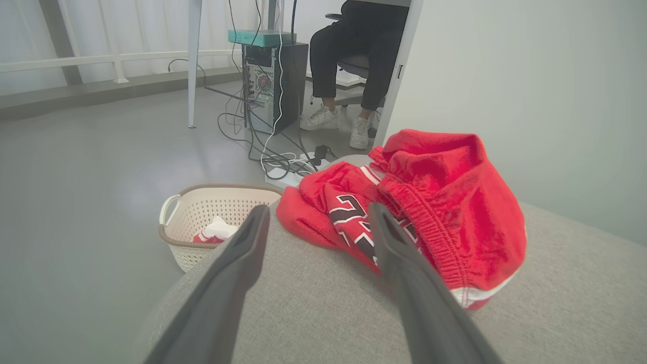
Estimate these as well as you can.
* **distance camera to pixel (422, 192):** 18.1 centimetres
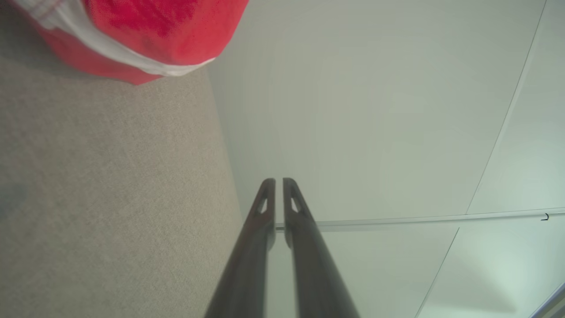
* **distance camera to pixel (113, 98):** 16.2 centimetres
